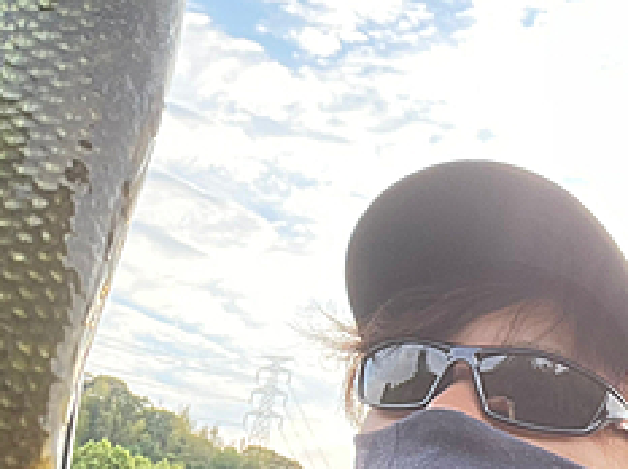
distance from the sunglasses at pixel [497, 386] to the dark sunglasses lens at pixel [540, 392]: 2.0 cm
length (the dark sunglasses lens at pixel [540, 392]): 6.0 cm
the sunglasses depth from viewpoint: 58.2 cm
